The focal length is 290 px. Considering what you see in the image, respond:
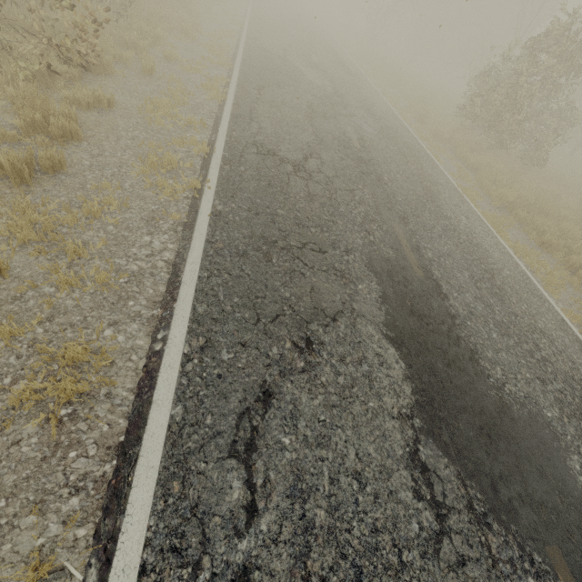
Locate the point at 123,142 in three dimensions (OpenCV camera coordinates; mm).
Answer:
(-3009, -2666, 5219)

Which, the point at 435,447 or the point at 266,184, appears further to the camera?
the point at 266,184

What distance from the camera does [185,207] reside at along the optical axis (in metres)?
4.54

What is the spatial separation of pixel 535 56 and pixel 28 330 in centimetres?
1650

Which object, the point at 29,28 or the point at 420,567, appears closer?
the point at 420,567

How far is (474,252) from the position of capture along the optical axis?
6.36 m

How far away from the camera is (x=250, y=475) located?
93.9 inches

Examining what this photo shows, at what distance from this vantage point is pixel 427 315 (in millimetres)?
4352

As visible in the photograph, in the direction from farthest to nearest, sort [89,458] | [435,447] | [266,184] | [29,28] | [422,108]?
[422,108] > [29,28] > [266,184] > [435,447] > [89,458]

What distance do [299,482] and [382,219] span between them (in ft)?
16.1

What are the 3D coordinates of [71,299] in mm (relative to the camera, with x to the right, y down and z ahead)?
(-2316, 91, 3068)

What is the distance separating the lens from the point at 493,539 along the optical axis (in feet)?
8.52

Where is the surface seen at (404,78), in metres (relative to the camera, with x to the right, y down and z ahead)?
(8.11, -15.21, 20.84)

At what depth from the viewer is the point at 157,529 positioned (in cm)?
204

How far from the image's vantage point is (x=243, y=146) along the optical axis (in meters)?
6.19

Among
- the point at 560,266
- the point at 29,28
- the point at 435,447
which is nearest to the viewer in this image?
the point at 435,447

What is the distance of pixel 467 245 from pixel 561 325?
230cm

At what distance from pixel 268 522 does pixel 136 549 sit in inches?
35.6

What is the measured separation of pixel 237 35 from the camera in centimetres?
1380

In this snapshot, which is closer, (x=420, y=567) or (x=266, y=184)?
(x=420, y=567)

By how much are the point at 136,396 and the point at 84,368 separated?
57 centimetres

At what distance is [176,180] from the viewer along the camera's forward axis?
4.95 m

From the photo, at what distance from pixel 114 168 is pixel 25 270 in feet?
7.66
